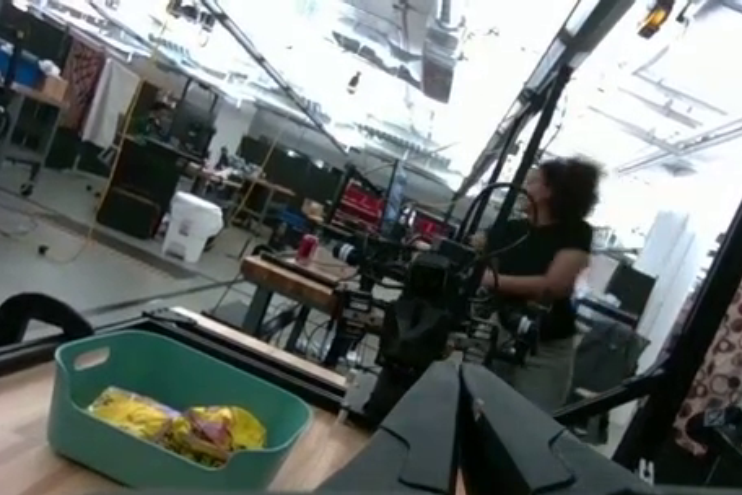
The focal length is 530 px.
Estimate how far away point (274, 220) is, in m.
5.478
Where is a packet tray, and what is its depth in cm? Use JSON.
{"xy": [152, 448], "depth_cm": 40.5}
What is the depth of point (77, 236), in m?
4.598
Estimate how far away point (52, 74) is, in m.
4.787
